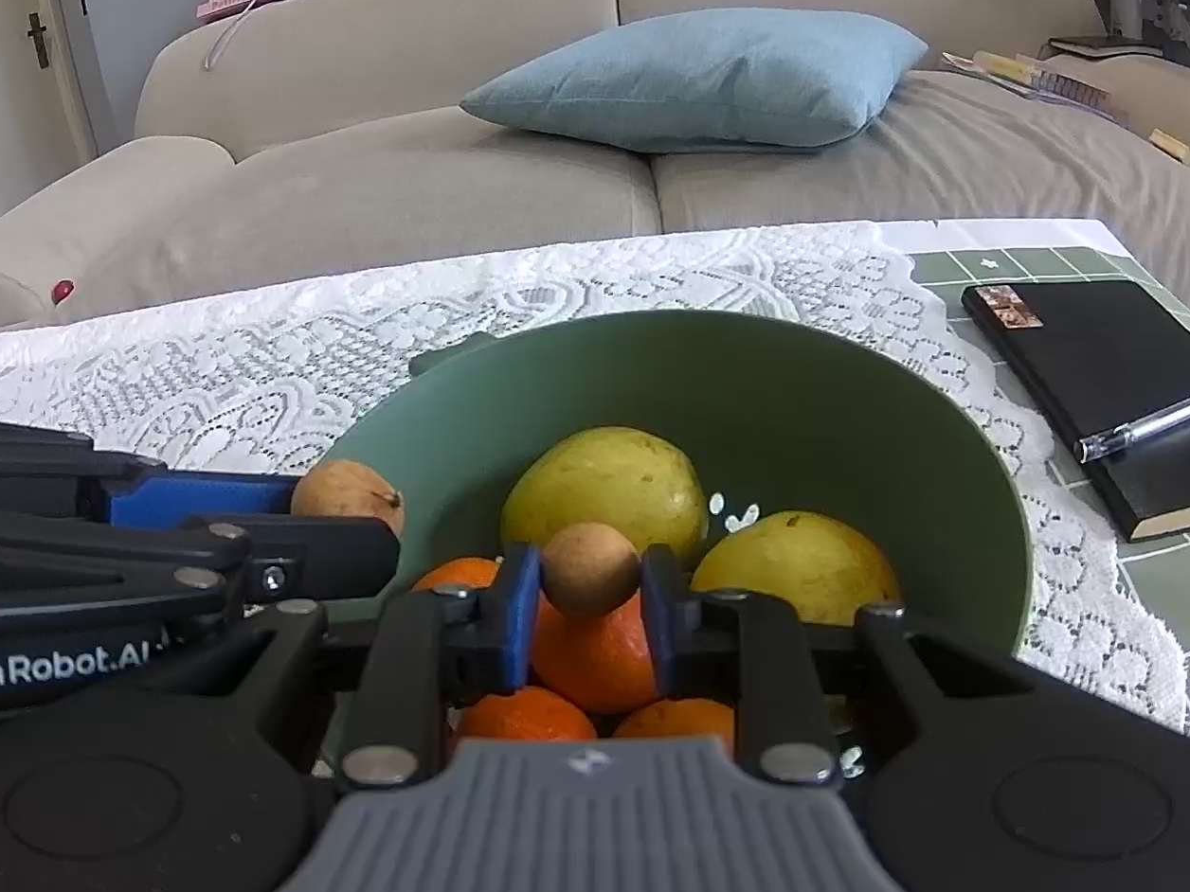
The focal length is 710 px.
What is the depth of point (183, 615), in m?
0.085
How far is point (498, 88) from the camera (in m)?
0.737
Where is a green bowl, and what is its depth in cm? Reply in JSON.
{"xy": [787, 418], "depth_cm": 23.8}
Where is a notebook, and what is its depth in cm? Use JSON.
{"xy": [1098, 349], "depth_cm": 31.3}
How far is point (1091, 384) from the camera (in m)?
0.289
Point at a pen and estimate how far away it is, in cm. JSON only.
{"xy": [1103, 443], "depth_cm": 24.9}
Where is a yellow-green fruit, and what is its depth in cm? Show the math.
Pixel: (635, 482)
Edge pixels: (519, 479), (705, 501)
Size in pixels = √((705 - 519)² + (501 - 479)²) = 187 px
Actual size ≈ 6.1 cm
Distance from the camera = focal length · actual size / size in pixels = 710 · 6.1 / 187 = 23.2 cm
